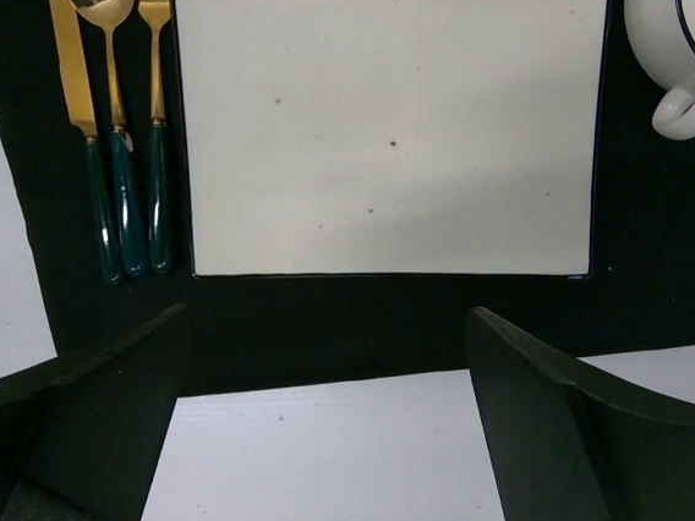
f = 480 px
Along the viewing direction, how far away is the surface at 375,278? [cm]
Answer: 27.4 cm.
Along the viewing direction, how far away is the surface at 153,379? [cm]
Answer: 12.3 cm.
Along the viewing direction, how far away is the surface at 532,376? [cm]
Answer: 9.4 cm.
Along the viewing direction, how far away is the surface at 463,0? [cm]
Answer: 23.3 cm.
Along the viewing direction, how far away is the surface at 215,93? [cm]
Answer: 24.8 cm.
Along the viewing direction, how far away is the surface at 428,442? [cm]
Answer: 30.5 cm.
